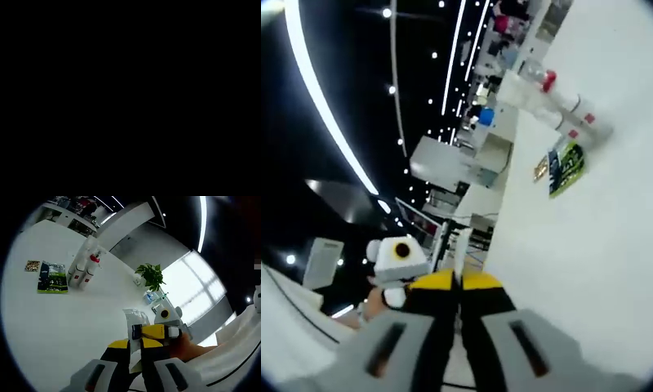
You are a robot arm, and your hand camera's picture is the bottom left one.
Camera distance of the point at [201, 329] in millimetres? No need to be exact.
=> 1750
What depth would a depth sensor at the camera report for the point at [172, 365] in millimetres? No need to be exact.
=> 47
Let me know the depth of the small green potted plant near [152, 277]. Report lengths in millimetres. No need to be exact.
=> 961
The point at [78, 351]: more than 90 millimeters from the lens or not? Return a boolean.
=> true
